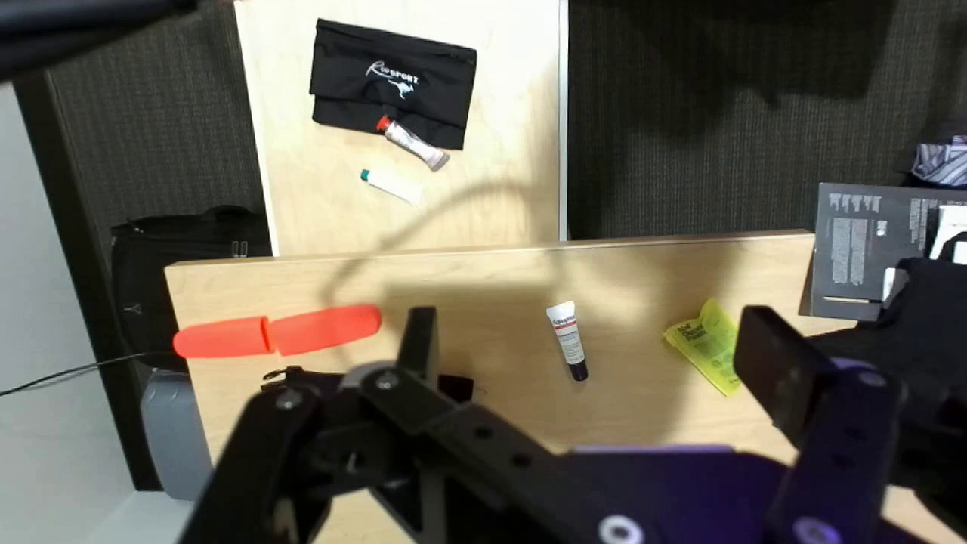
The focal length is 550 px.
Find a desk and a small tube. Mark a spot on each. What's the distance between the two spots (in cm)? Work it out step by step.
Desk: at (650, 273), depth: about 54.9 cm
Small tube: at (566, 341), depth: about 56.3 cm
Gap across the image: about 10.6 cm
Depth gap = 56.3 - 54.9 = 1.4 cm
Total distance = sqrt(gap across the image^2 + depth gap^2) = sqrt(10.6^2 + 1.4^2) = 10.7 cm
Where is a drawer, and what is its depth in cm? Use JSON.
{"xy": [521, 91], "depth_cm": 58.7}
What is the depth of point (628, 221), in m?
1.310
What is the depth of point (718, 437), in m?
0.591
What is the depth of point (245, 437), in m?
0.096
